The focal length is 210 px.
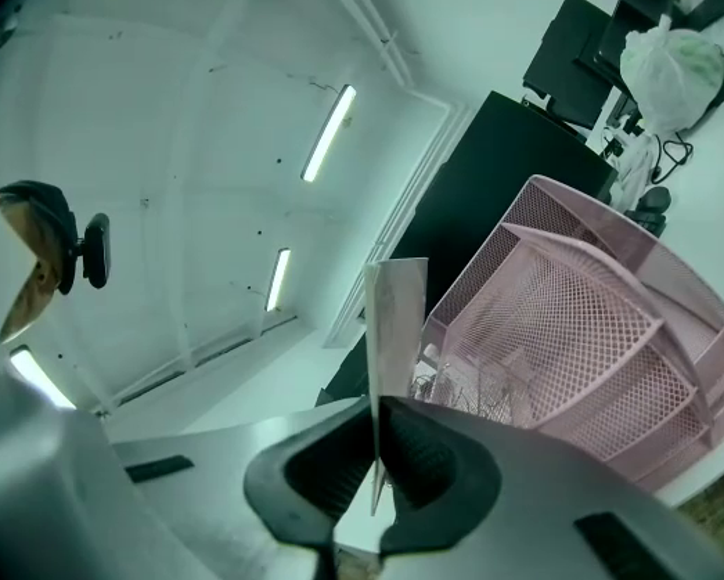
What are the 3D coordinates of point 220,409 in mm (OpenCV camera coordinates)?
(-2001, 1644, 2445)

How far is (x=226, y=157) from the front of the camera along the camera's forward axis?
166.1 centimetres

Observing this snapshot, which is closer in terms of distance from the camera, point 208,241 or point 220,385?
point 208,241

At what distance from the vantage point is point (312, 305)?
406.1 centimetres

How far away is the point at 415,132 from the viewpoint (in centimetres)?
244.1

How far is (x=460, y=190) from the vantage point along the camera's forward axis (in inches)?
14.26

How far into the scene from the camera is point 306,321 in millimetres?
4273

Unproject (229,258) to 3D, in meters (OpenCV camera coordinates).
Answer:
(-1.689, -0.396, 2.445)

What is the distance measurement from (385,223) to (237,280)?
7.291ft

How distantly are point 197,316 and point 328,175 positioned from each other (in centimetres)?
271.7

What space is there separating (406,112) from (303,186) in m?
1.799

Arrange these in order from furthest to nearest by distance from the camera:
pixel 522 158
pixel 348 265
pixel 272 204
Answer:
pixel 348 265 → pixel 272 204 → pixel 522 158

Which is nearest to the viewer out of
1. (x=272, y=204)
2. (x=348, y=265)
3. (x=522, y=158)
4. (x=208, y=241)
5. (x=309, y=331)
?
(x=522, y=158)

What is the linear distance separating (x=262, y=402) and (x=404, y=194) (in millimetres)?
3569

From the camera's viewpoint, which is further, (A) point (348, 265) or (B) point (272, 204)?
(A) point (348, 265)

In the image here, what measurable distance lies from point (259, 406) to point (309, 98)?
4001mm

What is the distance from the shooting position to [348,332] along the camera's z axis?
3.997 metres

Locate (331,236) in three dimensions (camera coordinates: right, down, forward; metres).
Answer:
(-0.516, -0.898, 3.434)

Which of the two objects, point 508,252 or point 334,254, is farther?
point 334,254

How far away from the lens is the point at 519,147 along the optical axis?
28.1 centimetres

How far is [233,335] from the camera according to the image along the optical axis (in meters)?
3.203

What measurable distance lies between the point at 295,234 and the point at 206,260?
1.385 m

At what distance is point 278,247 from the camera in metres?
3.126
